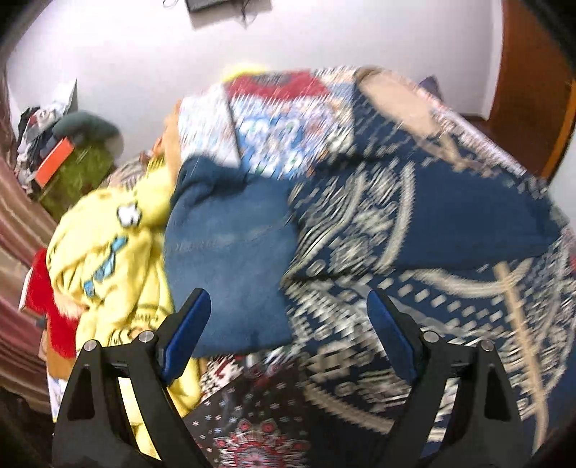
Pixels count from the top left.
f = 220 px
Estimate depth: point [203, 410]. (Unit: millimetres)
Its depth is about 168 millimetres.

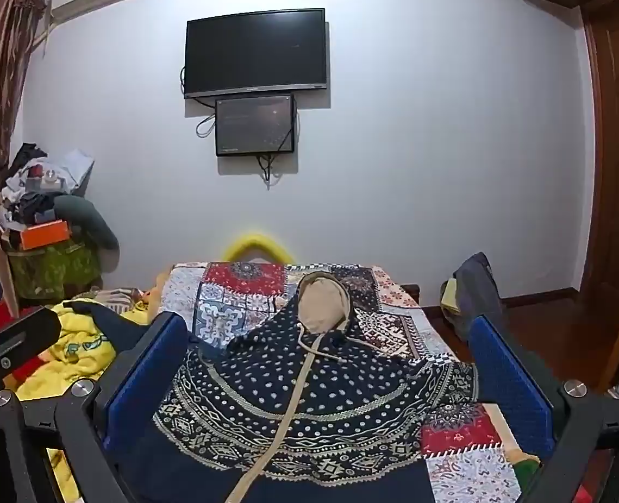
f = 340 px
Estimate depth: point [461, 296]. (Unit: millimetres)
Its depth is about 1594 millimetres.

